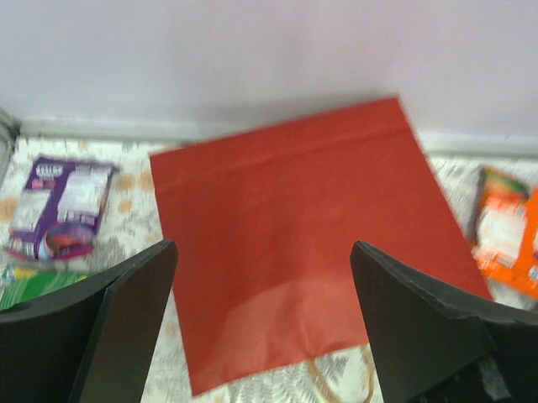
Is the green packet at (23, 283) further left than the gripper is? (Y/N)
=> Y
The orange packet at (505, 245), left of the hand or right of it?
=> right
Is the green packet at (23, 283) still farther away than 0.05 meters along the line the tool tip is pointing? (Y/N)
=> Y
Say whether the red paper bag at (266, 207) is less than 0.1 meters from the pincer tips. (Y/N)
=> N
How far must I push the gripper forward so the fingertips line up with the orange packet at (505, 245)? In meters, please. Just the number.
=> 0.154
